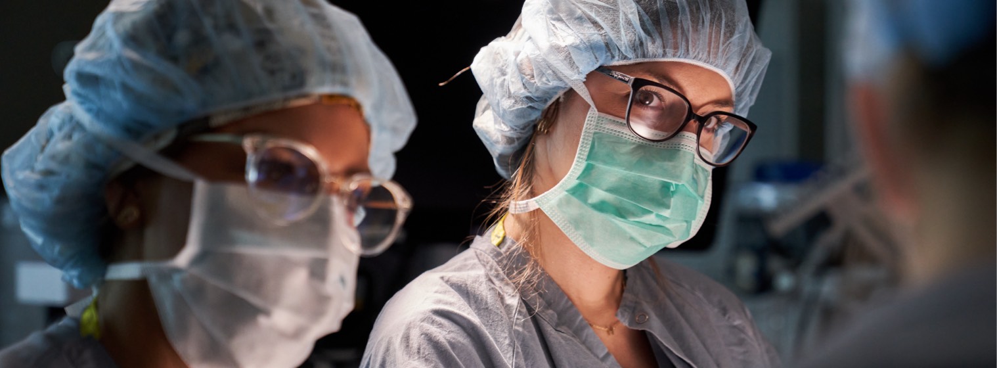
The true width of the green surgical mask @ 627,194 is 15.9cm.
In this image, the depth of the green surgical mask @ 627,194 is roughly 81.8cm.
